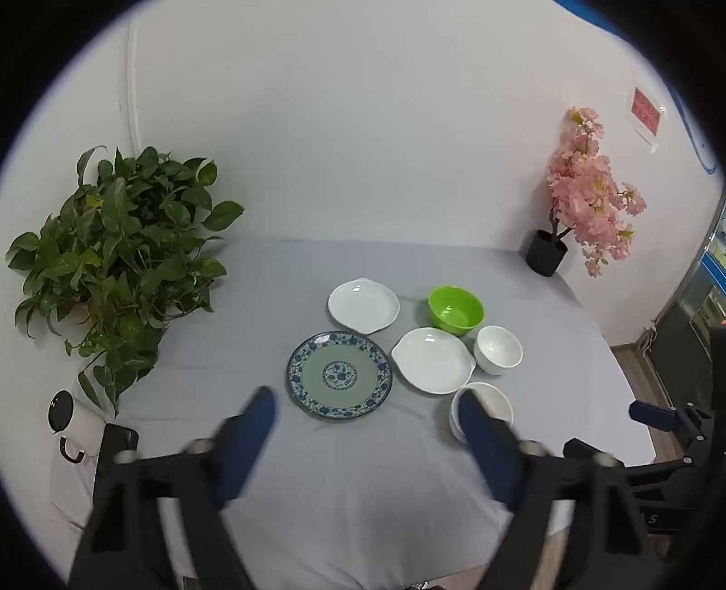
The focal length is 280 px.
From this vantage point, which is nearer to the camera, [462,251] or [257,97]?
[257,97]

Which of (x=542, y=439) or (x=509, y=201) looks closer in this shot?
(x=542, y=439)

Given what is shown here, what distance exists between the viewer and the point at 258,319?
1.753 feet

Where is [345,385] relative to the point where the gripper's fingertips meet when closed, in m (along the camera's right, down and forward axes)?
(-0.030, 0.086, 0.324)

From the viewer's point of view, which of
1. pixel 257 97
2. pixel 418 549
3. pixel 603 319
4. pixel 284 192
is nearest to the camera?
pixel 418 549

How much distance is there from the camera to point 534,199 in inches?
27.00

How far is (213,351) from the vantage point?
468 mm

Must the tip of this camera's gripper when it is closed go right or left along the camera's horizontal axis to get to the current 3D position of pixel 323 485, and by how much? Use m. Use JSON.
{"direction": "left", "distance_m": 0.055}

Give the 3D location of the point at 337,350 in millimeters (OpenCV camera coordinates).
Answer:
(-46, 68, 502)

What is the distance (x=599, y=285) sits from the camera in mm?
942

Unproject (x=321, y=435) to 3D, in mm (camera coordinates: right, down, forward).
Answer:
(-62, 184, 388)

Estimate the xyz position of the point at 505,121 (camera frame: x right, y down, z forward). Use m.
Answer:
(0.368, -0.493, 0.524)

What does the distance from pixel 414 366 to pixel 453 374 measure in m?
0.074

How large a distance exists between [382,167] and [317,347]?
0.458 m

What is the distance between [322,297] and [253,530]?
465mm

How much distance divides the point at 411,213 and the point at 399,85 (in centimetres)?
35.1

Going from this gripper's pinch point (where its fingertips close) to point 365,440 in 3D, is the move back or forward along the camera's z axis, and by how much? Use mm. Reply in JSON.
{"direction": "forward", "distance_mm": 260}

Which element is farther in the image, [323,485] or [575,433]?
[575,433]

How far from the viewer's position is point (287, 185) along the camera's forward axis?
633 mm

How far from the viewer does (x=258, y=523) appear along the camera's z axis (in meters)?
0.281

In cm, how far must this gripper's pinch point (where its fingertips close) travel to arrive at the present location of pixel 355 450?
29.8

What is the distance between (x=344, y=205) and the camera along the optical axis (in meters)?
0.690

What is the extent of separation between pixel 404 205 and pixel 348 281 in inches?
10.50

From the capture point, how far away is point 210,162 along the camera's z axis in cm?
51.9

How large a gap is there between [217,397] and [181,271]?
10.32 inches

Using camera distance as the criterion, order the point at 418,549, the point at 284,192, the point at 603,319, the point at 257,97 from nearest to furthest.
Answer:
the point at 418,549, the point at 257,97, the point at 284,192, the point at 603,319

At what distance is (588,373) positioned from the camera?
19.55 inches
